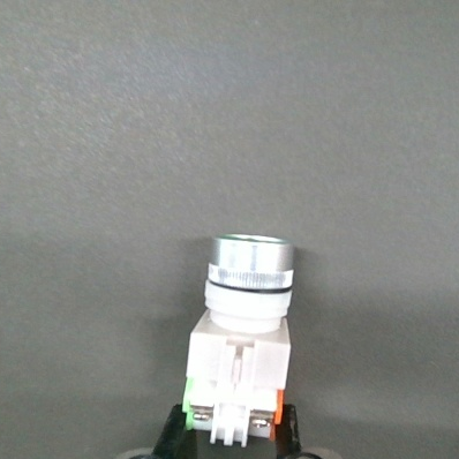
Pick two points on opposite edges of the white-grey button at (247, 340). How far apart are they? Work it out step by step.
True span ≈ 3.0 cm
Opposite edges: (191, 334), (290, 346)
Span in pixels = √((290 − 191)² + (346 − 334)²) = 100 px
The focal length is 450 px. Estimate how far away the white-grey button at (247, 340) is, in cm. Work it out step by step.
Distance from the camera = focal length × true span / span in pixels = 450 × 3.0 / 100 = 13.5 cm
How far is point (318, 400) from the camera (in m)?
0.172
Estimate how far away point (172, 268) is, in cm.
16.4
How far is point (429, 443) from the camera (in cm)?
17.5
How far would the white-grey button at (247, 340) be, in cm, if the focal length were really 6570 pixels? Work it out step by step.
Distance from the camera = focal length × true span / span in pixels = 6570 × 3.0 / 100 = 197.1 cm
